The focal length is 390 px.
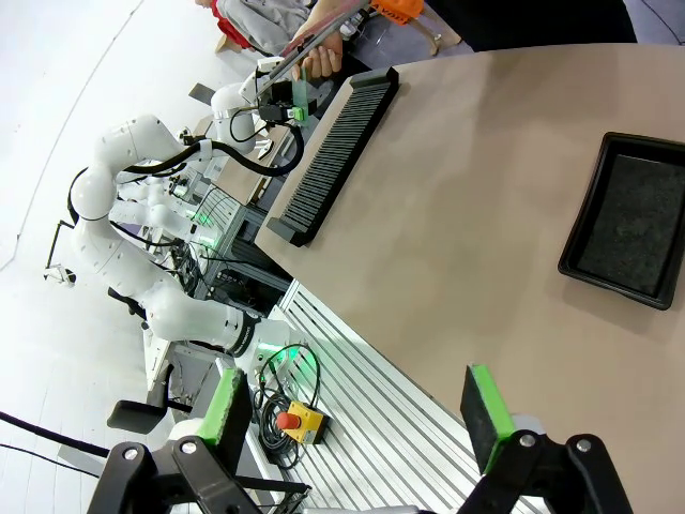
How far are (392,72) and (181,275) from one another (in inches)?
72.49

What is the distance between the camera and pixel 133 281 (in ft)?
2.595

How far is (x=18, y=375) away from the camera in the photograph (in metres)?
2.508

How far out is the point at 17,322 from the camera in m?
3.024

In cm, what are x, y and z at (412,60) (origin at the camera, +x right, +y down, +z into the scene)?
(55.3, -162.6, 274.3)

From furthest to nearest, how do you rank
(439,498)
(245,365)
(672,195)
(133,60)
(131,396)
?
(133,60) > (131,396) > (245,365) > (439,498) > (672,195)

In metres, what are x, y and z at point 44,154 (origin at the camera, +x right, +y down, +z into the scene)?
(-3.668, -1.348, 3.566)

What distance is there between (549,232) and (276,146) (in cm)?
166.3

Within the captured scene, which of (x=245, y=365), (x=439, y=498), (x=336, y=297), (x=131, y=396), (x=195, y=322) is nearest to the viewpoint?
(x=439, y=498)

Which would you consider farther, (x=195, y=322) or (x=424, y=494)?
(x=195, y=322)

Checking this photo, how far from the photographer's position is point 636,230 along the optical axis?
1.069ft

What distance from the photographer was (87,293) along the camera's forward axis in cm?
405.4

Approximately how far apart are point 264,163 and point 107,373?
307.5 cm

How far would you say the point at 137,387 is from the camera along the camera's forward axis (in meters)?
3.538

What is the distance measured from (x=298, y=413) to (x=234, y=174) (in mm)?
1842

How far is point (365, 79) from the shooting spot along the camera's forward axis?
0.907m

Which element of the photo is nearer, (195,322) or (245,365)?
(195,322)

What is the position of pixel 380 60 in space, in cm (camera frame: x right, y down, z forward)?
(34.4, -188.0, 320.0)

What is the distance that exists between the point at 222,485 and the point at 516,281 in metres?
0.436

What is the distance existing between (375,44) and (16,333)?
4780 millimetres

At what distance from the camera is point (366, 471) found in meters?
0.671

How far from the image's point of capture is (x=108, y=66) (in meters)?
3.577

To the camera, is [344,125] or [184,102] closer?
[344,125]
